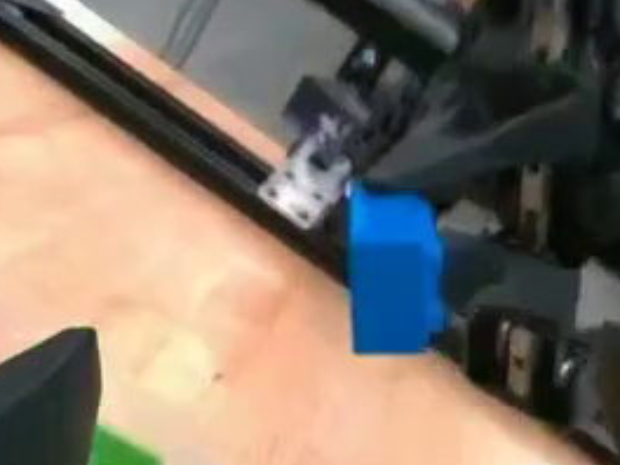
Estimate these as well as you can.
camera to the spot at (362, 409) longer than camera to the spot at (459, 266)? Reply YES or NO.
YES
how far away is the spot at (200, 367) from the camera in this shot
~428 mm
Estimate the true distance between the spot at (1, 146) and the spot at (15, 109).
~59 mm
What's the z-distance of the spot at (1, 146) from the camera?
~486 mm
